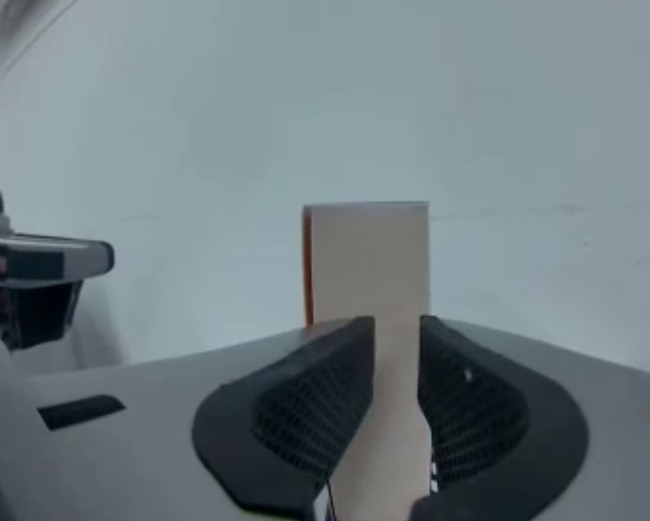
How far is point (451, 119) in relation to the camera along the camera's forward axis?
440 mm

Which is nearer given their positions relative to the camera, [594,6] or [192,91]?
[594,6]

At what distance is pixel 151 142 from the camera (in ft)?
2.399

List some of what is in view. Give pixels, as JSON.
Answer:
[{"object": "folder", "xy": [364, 256]}]

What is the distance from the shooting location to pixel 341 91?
1.671ft

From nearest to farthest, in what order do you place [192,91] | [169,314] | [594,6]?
[594,6], [192,91], [169,314]

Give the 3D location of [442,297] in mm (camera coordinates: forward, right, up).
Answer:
(503, 204, -72)

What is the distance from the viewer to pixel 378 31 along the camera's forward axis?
45.8 centimetres

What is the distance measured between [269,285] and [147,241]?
40.4 cm

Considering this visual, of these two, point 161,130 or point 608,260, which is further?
point 161,130

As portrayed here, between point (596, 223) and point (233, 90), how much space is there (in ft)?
2.675

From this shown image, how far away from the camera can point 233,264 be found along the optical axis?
0.666 metres

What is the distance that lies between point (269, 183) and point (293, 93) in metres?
0.196

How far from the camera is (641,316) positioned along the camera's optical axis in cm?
36.6

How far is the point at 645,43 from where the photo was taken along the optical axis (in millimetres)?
248

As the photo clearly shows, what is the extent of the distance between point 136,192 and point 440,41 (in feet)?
2.848

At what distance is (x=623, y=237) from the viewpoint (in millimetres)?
359

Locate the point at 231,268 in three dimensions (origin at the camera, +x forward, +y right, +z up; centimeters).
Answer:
(67.0, -20.9, -2.1)
